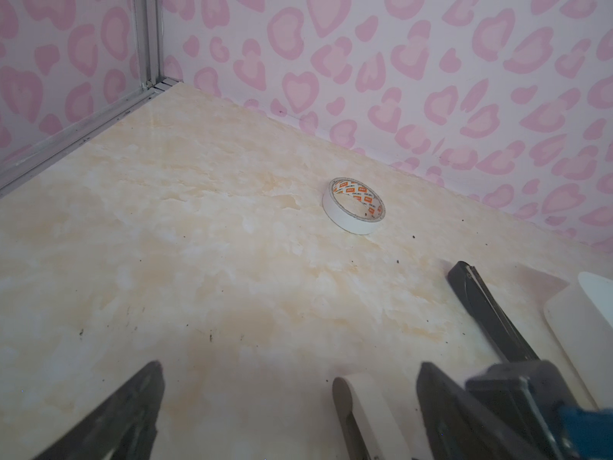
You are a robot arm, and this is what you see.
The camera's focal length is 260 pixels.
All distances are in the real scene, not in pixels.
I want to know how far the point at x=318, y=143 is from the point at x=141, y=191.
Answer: 32.9 cm.
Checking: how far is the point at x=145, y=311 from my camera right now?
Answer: 20.9 cm.
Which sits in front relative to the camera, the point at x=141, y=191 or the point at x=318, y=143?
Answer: The point at x=141, y=191.
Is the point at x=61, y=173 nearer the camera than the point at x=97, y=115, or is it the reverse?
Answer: The point at x=61, y=173.
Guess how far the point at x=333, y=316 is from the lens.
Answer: 27.1 cm.
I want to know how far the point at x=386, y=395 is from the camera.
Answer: 24.0 cm.
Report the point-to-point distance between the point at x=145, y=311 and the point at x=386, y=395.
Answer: 22.4 cm.
